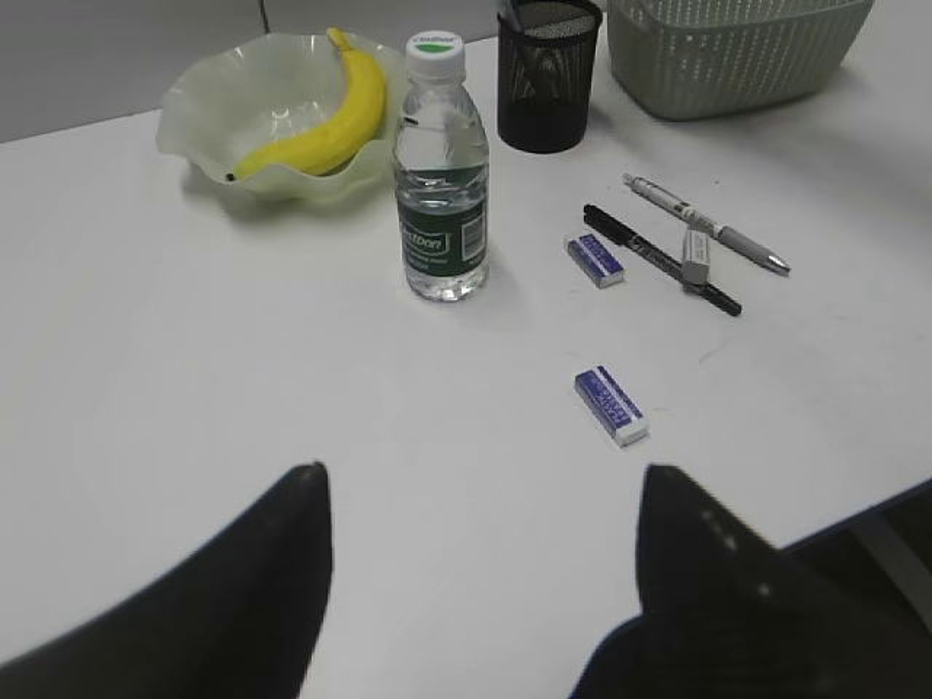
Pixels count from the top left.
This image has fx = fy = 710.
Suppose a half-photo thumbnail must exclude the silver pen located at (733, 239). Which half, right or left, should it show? Left
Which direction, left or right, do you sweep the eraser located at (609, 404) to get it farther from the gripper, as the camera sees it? Right
